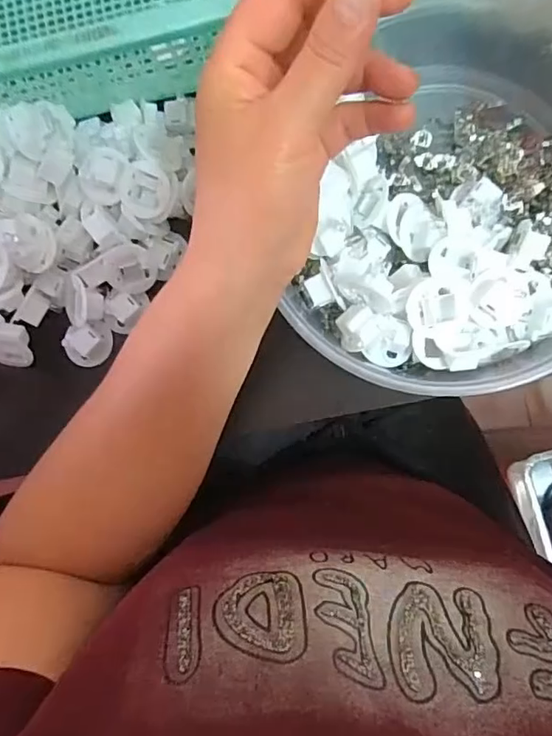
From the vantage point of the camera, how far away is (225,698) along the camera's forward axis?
0.18 meters

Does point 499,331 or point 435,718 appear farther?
point 499,331

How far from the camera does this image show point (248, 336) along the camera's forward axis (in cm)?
26.9

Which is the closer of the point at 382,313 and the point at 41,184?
the point at 382,313

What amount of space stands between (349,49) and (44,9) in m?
0.29

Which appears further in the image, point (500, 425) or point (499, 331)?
point (500, 425)

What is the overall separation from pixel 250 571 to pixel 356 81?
0.768 ft

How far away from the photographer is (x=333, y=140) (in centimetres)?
26.3

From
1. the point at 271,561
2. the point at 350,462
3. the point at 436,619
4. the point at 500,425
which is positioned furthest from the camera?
the point at 500,425

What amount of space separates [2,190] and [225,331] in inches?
7.45

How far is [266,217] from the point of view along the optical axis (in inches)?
8.68

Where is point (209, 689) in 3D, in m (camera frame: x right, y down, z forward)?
(-0.025, 0.121, 0.188)

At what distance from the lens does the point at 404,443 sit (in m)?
0.45

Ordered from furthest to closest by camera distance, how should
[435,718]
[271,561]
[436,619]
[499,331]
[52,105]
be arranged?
[52,105] → [499,331] → [271,561] → [436,619] → [435,718]

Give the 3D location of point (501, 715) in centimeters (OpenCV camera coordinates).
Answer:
(8.5, 13.0, 18.4)

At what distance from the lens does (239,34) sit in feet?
0.70

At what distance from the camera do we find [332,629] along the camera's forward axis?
210 mm

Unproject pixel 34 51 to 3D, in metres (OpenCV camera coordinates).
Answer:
(-0.117, -0.154, 0.266)

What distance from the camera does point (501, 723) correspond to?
18.2 centimetres

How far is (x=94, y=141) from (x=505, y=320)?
0.28 metres

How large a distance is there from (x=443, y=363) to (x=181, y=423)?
153mm

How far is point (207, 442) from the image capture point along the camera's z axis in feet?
1.00

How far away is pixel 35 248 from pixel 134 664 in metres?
0.25
